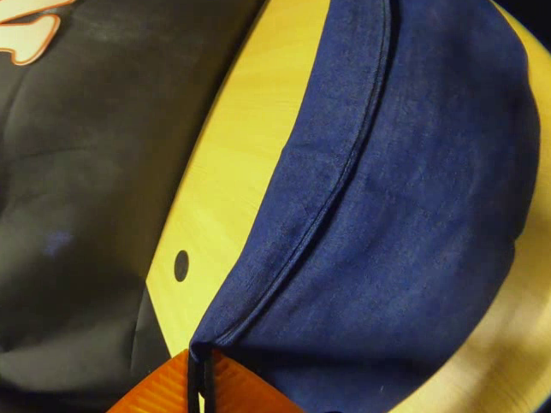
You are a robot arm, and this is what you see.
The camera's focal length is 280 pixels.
Question: Estimate the camera's range to the spot at pixel [196, 112].
Answer: 46.9cm

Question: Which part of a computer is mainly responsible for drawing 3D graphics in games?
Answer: The graphics card (GPU)

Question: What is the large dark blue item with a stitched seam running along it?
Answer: A piece of fabric, possibly clothing

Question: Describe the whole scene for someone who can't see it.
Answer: A dark blue piece of cloth with a stitched seam lies on a yellowish, wood-like surface that has a small dark oval spot. A black, creased material covers the left side, with a pale orange-edged shape at the top left corner. Orange gripper fingers reach in from the bottom edge, close to a corner of the blue cloth.

Question: How far away does the yellow wooden table at pixel [241, 143] sit from the point where this was shot?
Answer: 37.3cm

Question: How far does the camera sit from the black booth cloth at pixel [36, 220]?
Answer: 32.2cm

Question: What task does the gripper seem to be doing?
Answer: It seems to be handling or folding a piece of fabric on a flat surface.

